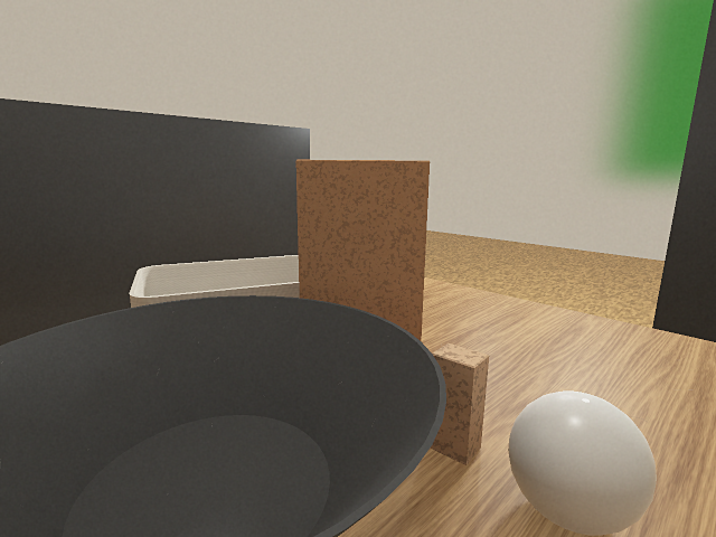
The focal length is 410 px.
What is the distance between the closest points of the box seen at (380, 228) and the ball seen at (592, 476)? Approx. 5.6 inches.
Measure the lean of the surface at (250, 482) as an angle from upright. Approx. 90 deg.
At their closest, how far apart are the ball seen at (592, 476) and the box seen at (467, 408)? Approx. 1.0 inches.
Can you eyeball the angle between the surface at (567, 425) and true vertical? Approx. 54 deg.
